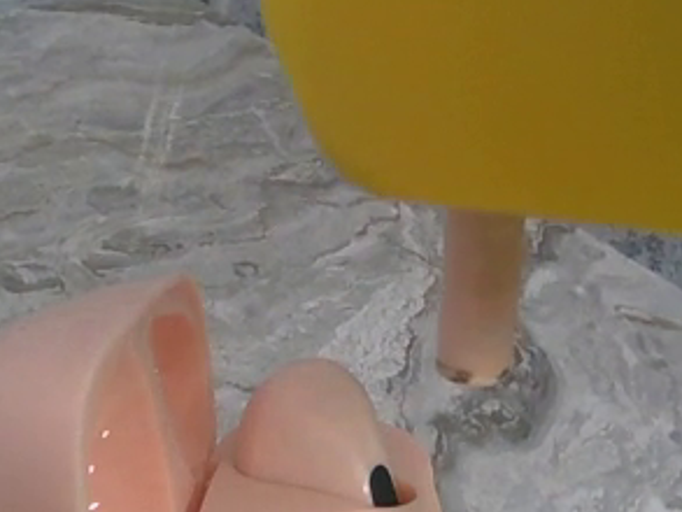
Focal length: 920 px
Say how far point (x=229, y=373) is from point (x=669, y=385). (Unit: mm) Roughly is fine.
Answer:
248
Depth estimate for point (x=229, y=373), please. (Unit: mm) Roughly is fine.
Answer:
385
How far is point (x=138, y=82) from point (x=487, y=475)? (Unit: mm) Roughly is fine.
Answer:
329
